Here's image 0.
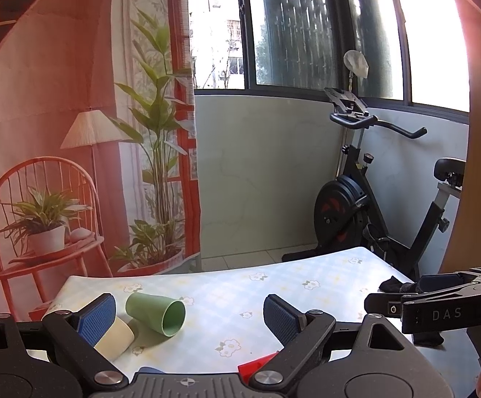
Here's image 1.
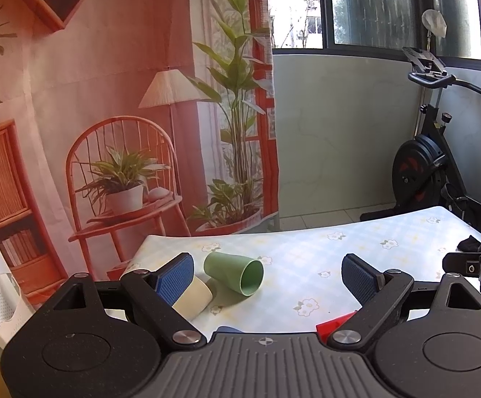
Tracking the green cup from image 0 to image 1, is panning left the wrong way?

Yes.

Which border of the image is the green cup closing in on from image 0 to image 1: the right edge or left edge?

Right edge.

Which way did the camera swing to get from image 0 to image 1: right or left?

Left.

